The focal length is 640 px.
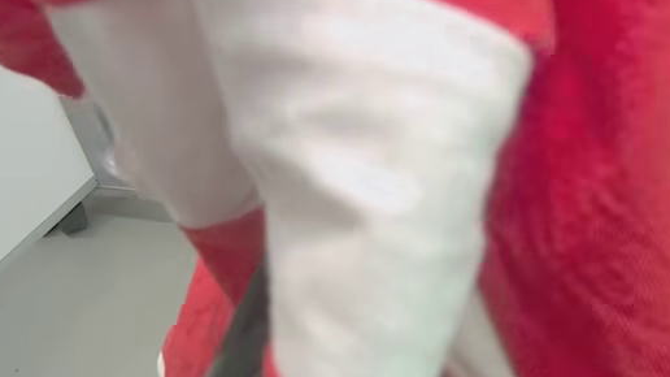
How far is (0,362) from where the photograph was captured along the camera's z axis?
2.559ft

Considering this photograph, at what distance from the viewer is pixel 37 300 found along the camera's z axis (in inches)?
34.17

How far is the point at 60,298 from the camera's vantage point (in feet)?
2.84

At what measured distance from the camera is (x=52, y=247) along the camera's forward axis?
37.85 inches

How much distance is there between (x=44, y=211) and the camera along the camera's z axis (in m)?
0.86

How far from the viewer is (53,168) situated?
871 mm
